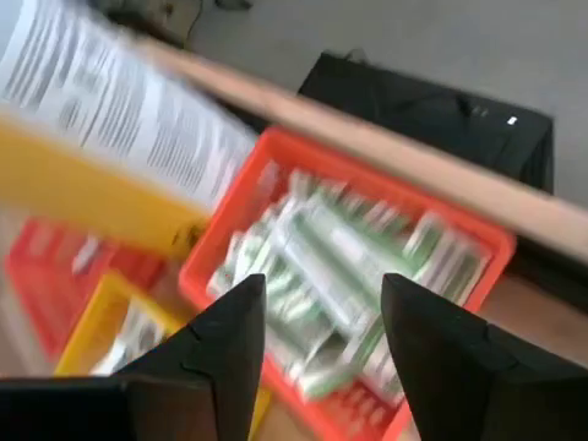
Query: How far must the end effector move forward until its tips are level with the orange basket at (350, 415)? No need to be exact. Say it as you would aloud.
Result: Four centimetres.
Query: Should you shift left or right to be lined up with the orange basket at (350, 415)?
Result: Right.
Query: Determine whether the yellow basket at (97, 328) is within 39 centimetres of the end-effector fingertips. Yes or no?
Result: Yes.
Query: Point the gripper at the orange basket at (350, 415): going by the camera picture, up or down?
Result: Down.
